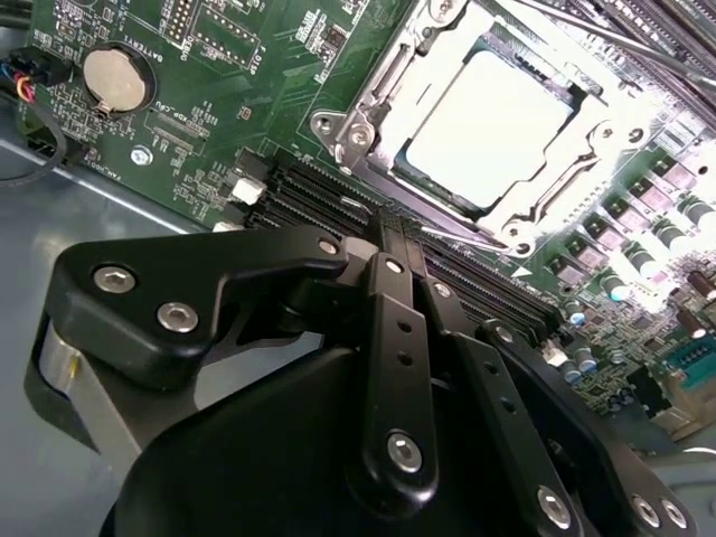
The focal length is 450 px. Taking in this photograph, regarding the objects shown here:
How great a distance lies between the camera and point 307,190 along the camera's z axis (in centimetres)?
16.9

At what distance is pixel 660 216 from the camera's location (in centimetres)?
17.2

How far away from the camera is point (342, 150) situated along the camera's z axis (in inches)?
6.18

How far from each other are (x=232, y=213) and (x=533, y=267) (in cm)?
12.4

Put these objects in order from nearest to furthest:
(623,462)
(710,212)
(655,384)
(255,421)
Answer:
(255,421)
(623,462)
(710,212)
(655,384)

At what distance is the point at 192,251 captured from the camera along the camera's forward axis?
0.087 meters

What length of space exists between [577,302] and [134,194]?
192 mm

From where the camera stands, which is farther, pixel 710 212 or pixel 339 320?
pixel 710 212

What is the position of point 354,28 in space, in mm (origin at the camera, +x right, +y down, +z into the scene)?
(-1, -75, 138)

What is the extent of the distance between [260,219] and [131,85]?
0.201 ft

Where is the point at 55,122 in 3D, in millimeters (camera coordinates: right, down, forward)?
(-100, -48, 145)

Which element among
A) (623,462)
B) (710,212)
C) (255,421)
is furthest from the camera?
(710,212)

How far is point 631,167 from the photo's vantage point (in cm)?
16.1

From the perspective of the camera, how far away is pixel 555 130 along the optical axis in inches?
5.80

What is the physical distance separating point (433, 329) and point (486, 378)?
2.1cm

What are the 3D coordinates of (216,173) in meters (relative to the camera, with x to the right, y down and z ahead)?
(-0.053, -0.035, 0.168)

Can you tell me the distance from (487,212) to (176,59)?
12.1 cm

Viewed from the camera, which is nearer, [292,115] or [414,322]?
[414,322]

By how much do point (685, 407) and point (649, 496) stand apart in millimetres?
159

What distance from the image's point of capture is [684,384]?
0.210 meters

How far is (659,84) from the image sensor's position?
14.3 cm

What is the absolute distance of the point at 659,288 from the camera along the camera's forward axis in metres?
0.190
